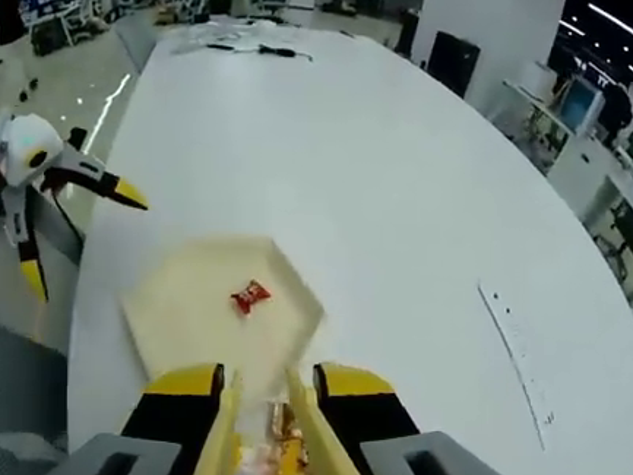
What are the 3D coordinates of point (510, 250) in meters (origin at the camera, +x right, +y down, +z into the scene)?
(0.388, 0.028, 0.525)

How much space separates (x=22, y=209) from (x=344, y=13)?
6494 mm

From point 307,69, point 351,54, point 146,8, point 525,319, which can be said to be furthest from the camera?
point 146,8

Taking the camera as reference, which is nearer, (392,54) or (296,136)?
(296,136)

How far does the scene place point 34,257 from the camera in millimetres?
212

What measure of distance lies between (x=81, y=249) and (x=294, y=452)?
1.283ft

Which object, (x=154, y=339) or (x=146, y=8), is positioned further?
(x=146, y=8)

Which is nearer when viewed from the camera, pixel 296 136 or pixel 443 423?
pixel 443 423

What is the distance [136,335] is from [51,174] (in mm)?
218

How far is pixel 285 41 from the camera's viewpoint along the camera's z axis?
114.2cm

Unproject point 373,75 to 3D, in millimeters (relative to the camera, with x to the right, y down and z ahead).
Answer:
(230, -597, 1027)

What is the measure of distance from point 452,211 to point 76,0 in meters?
6.383

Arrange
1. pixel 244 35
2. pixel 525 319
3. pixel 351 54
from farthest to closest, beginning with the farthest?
pixel 351 54, pixel 244 35, pixel 525 319

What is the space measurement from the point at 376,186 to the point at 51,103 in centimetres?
361.2

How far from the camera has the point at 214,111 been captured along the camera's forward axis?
64.0 cm

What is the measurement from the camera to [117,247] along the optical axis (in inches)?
14.35

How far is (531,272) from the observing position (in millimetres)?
498

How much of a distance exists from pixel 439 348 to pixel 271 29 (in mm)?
1505

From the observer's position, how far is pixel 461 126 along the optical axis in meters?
0.874

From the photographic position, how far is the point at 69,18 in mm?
2867

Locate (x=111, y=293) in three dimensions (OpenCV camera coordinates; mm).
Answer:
(-252, 73, 320)

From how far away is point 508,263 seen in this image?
0.498 m

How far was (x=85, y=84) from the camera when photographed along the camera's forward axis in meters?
2.511
